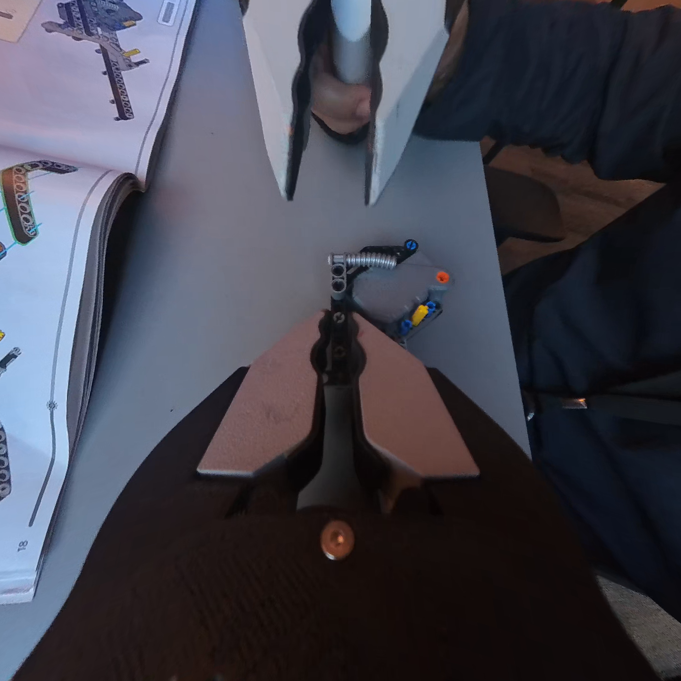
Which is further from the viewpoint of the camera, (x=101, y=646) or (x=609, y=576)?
(x=609, y=576)

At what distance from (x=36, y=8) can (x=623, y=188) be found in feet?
8.078

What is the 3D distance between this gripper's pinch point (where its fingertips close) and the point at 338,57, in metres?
0.137

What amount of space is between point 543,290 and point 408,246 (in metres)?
0.196

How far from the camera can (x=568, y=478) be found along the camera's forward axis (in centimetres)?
22.7

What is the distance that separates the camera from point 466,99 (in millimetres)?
229

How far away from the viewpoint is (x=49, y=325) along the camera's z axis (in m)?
0.115

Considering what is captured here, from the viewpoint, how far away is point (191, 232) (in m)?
0.163

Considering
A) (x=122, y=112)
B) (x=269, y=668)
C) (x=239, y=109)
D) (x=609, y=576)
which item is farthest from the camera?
(x=609, y=576)

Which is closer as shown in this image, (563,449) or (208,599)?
(208,599)

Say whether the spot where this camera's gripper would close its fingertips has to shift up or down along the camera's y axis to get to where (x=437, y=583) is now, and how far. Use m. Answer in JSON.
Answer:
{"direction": "down", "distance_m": 0.053}

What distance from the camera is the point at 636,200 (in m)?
1.650

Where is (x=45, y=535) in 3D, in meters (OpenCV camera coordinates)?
(-0.112, 0.074, 0.109)

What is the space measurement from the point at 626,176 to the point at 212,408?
16.08 inches

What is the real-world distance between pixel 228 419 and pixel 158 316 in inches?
3.86

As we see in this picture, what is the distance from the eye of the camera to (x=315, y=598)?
0.043 m

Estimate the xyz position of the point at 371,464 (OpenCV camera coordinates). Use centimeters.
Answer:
(0.8, 3.1, 7.1)

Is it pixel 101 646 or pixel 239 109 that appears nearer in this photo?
pixel 101 646

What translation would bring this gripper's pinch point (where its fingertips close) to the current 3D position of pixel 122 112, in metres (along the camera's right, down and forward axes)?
(-0.130, -0.121, 0.019)

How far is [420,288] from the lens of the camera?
0.144 metres

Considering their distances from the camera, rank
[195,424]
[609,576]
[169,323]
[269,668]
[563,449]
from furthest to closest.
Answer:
[609,576], [563,449], [169,323], [195,424], [269,668]

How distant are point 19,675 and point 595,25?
0.421 metres

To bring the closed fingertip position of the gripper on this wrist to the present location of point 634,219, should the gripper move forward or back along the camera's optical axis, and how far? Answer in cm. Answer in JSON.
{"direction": "forward", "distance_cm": 7.7}

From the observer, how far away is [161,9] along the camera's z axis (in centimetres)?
20.5

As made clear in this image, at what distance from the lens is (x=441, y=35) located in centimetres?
10.2

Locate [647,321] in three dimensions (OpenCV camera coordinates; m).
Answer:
(0.212, -0.013, 0.197)

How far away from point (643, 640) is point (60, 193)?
66.74 inches
